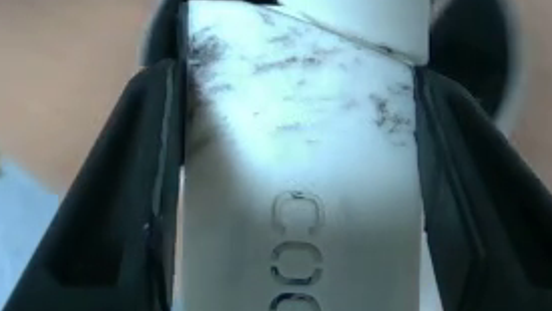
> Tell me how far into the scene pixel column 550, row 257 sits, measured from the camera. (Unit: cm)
around 9.1 centimeters
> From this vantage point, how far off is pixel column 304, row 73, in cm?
around 12.2 centimeters
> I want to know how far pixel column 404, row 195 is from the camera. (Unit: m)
around 0.123 meters
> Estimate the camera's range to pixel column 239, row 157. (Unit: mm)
around 121 millimeters
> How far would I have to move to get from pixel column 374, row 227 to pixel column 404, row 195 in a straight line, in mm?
around 8 millimeters
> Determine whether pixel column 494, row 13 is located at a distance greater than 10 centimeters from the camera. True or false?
true
